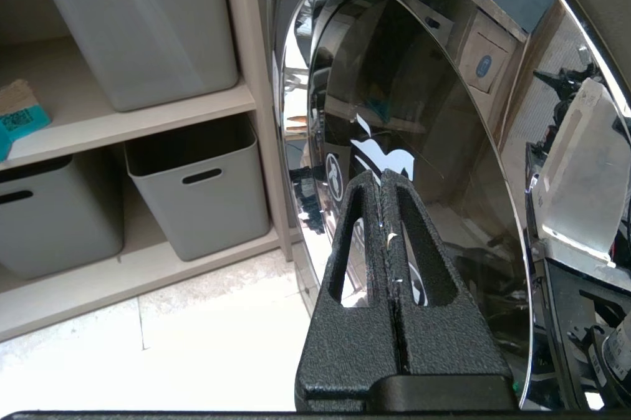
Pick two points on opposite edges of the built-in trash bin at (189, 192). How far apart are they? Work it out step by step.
Physical size ≈ 23.6 cm
Endpoints: (146, 203), (261, 175)
Size in pixels = √((261 − 146)² + (203 − 175)²) = 118 px
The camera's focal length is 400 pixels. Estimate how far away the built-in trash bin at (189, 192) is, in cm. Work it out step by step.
Depth = focal length × physical size ÷ size in pixels = 400 × 23.6 ÷ 118 = 80.0 cm
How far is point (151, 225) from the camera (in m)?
1.048
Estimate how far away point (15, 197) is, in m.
0.778
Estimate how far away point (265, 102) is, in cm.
69.1
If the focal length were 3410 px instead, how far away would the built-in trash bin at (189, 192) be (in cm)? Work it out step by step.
Depth = focal length × physical size ÷ size in pixels = 3410 × 23.6 ÷ 118 = 682.0 cm
